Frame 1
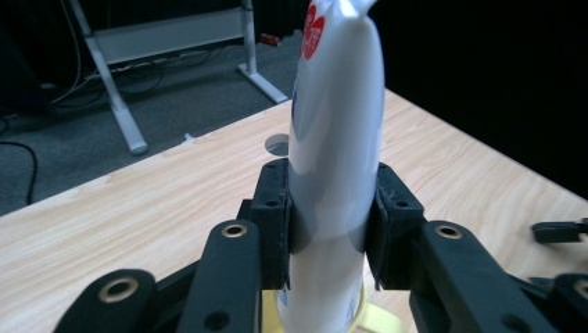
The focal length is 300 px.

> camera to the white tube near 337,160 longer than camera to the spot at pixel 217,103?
no
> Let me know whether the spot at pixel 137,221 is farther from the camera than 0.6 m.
no
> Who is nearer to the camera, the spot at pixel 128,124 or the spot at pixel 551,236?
spot at pixel 551,236
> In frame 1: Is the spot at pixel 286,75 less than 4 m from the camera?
yes
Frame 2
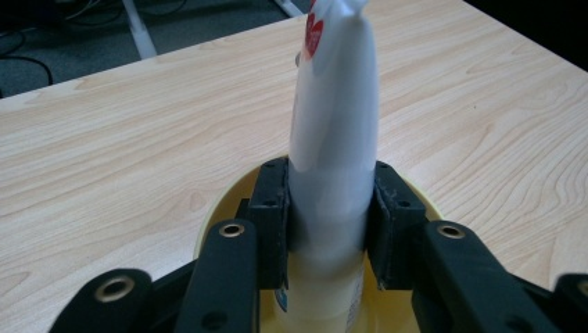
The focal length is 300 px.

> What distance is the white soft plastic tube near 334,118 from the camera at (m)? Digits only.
0.07
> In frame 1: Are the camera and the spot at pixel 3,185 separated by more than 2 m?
no
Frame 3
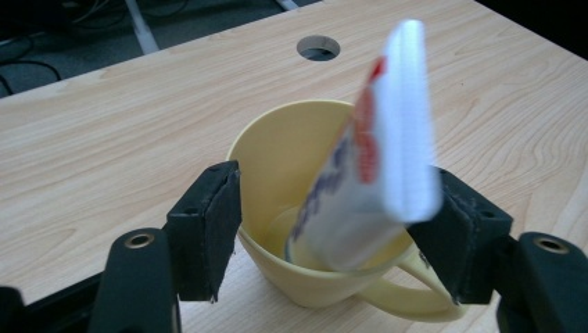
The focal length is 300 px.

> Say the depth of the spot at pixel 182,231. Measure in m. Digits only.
0.07
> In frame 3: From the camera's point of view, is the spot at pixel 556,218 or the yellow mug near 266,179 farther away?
spot at pixel 556,218
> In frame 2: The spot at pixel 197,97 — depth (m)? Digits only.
0.27
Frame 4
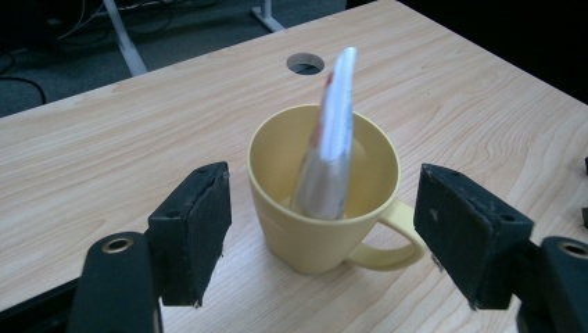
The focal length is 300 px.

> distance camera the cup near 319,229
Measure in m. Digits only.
0.15
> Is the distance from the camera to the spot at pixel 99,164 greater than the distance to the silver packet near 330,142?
yes
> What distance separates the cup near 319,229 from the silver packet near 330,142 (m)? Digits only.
0.06
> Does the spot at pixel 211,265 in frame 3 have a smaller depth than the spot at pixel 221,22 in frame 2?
yes
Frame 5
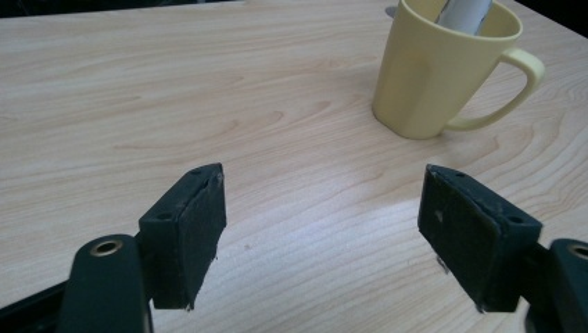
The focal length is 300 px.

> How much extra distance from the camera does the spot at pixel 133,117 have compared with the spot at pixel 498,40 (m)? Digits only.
0.06
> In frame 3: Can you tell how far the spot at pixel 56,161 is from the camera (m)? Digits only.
0.24
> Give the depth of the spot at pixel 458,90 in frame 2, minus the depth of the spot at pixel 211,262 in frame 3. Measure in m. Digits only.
0.22
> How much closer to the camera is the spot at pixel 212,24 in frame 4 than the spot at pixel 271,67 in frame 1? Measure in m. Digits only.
0.28
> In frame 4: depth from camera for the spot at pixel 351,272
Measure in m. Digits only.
0.23
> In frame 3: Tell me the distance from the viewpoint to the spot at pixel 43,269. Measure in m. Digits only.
0.20
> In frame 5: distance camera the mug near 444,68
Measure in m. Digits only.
0.21
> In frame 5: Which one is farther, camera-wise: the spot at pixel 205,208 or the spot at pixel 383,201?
spot at pixel 383,201
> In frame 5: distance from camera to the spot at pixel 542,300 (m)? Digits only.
0.06
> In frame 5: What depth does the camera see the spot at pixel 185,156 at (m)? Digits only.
0.24
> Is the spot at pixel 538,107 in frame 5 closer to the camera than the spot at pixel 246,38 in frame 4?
yes
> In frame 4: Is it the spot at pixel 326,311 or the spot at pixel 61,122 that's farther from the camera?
spot at pixel 61,122
